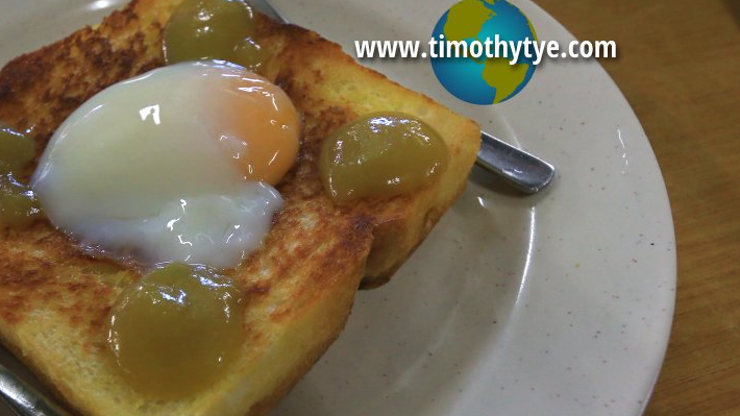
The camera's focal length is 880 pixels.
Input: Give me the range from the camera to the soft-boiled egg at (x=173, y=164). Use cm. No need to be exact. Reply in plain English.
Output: The soft-boiled egg at (x=173, y=164) sits 24 centimeters from the camera.
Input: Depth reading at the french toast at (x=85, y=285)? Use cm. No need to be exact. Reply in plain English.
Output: The depth of the french toast at (x=85, y=285) is 24 centimeters.
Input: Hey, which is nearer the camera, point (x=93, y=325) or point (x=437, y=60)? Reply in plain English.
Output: Comparing point (x=93, y=325) and point (x=437, y=60), the smaller distance from the camera belongs to point (x=93, y=325).
